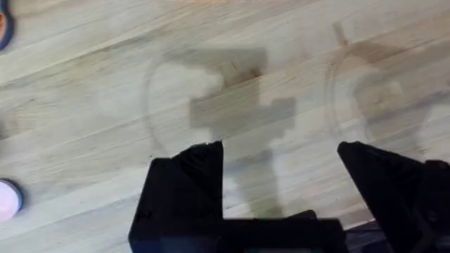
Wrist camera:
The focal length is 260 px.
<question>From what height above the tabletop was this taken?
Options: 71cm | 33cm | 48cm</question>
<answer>48cm</answer>
